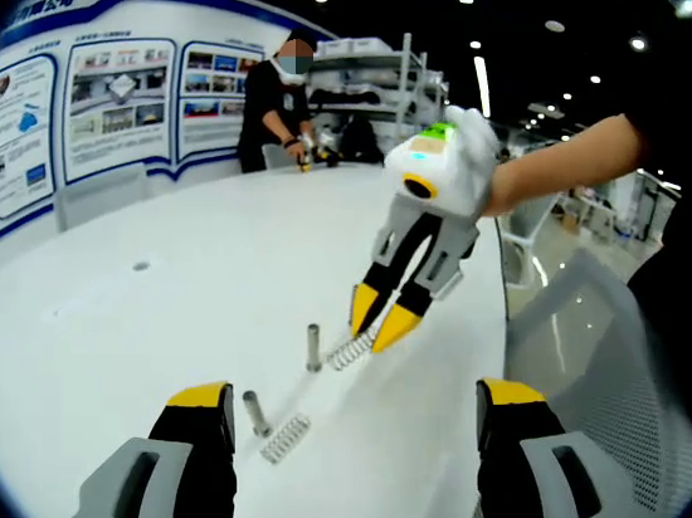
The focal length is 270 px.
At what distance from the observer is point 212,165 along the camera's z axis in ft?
7.11

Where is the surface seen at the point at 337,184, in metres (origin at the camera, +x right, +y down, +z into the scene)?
(-0.035, -0.320, 1.113)

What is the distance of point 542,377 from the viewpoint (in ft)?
0.73

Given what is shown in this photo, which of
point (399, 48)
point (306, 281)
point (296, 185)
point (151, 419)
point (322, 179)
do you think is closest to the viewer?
point (151, 419)

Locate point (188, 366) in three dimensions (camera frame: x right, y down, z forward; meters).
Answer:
(-0.174, 0.118, 0.240)

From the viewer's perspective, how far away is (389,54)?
5.975ft

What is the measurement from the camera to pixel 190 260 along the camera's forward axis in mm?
441

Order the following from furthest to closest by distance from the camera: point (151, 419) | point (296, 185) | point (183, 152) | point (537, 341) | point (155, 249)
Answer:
point (183, 152)
point (296, 185)
point (155, 249)
point (537, 341)
point (151, 419)

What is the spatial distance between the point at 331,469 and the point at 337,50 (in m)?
3.02

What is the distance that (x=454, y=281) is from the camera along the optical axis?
199 millimetres

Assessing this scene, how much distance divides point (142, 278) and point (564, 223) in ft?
16.25

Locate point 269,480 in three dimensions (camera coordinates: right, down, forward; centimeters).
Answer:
(-6.1, 17.5, 15.0)

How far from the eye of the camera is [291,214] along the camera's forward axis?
0.70 metres

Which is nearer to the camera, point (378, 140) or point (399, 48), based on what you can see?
point (378, 140)

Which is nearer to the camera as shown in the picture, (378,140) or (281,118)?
(281,118)

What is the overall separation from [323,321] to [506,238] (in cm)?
89.3

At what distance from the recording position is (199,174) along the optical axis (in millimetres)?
2083

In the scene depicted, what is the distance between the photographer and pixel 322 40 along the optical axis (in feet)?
8.84

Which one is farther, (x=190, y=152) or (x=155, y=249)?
(x=190, y=152)

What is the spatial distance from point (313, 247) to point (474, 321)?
0.33 m

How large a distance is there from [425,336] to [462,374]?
72 mm

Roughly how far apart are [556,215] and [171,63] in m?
5.63

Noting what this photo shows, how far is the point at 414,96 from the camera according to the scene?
7.488ft
